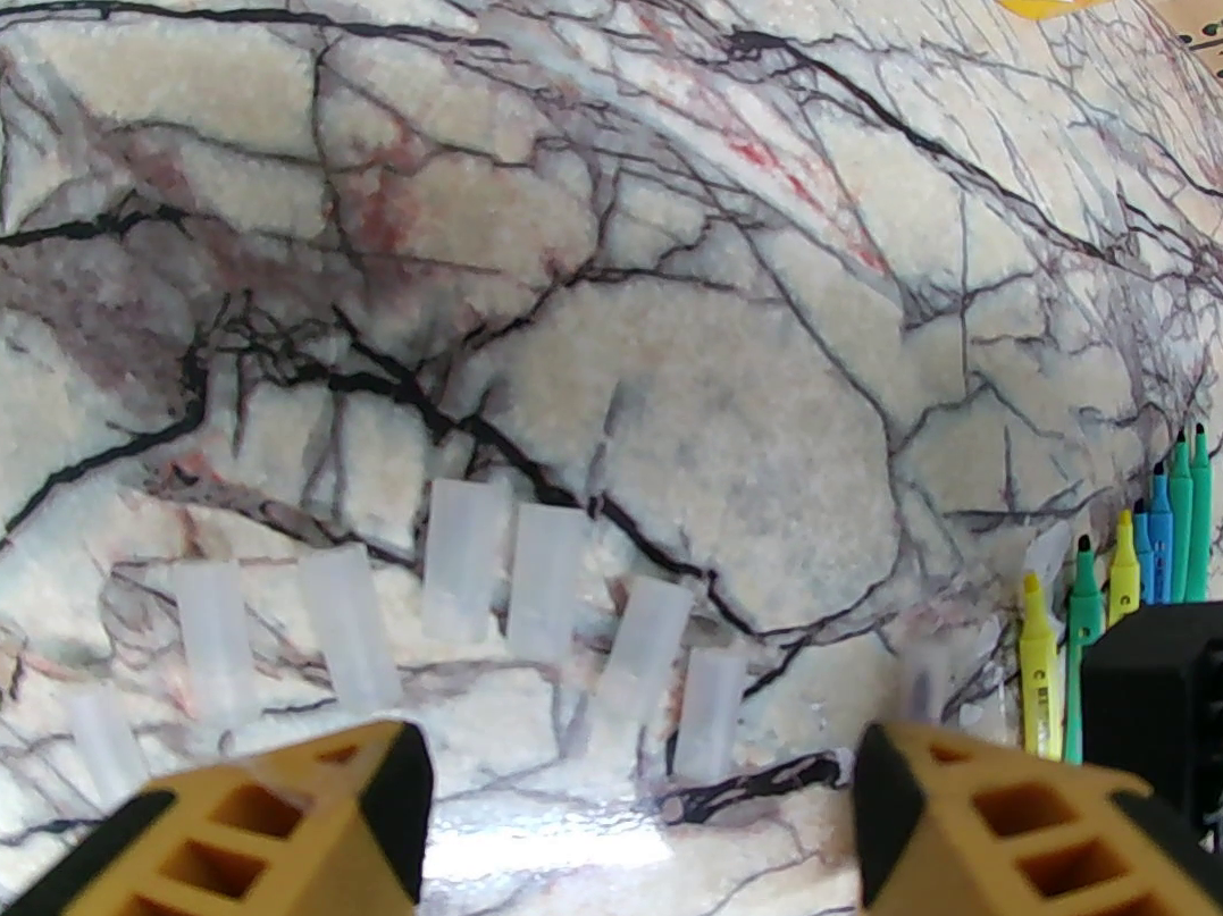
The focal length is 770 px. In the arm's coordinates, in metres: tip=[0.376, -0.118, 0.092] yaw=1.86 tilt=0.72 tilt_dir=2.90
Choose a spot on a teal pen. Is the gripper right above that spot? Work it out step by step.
Teal pen: at (1082, 612)
Spot straight below the gripper: (459, 624)
Offset right in the image ≈ 0.251 m
Offset up in the image ≈ -0.028 m
Image right, in the arm's axes = (cos(yaw), sin(yaw)) = (cos(1.86), sin(1.86)) = (-0.285, 0.958)
Image up, in the arm's axes = (-sin(yaw), cos(yaw)) = (-0.958, -0.285)
Move = offset right · image right + offset up · image up = 0.251 · (-0.285, 0.958) + (-0.028) · (-0.958, -0.285) = (-0.045, 0.248) m
New position = tip + move = (0.376, -0.118) + (-0.045, 0.248) = (0.331, 0.130) m
Length of the move = √((-0.045)² + 0.248²) = 0.252 m
Lined up (within 0.02 m)? 0.252 ≥ 0.02, so no
